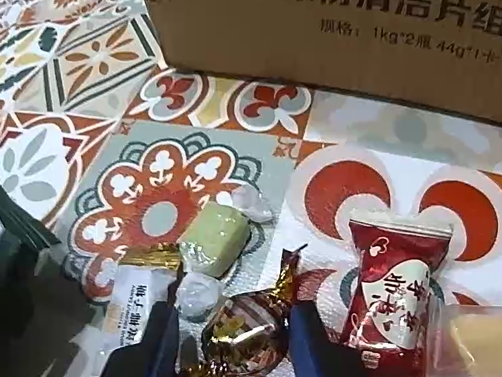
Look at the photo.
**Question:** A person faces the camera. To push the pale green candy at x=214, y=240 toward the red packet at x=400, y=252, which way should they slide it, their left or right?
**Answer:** left

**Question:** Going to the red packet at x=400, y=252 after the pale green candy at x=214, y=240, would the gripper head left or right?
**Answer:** right

